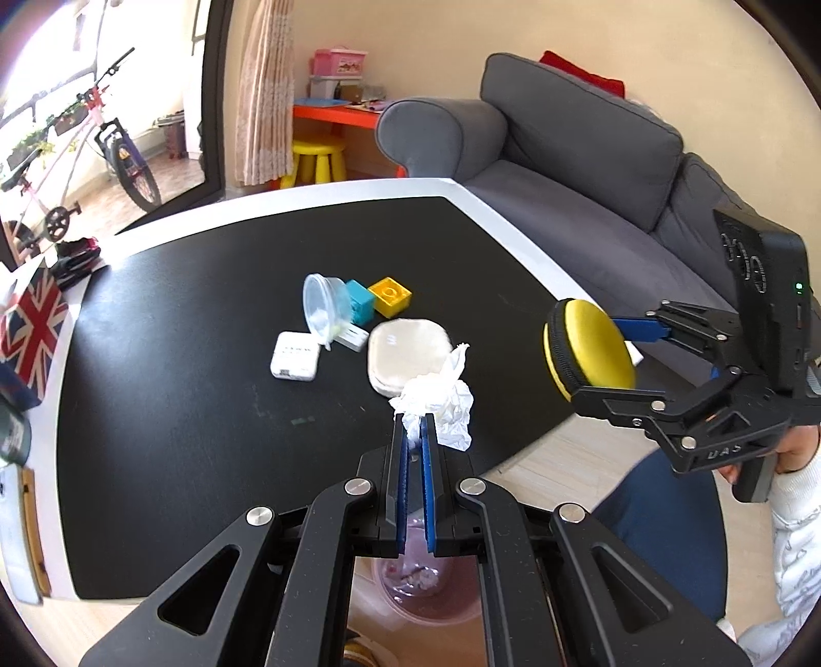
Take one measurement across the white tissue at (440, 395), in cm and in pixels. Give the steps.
Physical span ~ 3.1 cm
Opposite edges: (401, 393), (472, 397)
Span in the image = sqrt((472 - 401)**2 + (397 - 393)**2) = 71 px
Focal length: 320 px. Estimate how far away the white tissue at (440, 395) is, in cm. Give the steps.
Distance from the camera = focal length * physical span / span in the image = 320 * 3.1 / 71 = 14.0 cm
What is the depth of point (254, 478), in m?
0.197
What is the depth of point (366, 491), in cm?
7.6
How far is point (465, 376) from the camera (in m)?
0.295
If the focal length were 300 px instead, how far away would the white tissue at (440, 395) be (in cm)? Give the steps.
Distance from the camera = focal length * physical span / span in the image = 300 * 3.1 / 71 = 13.1 cm
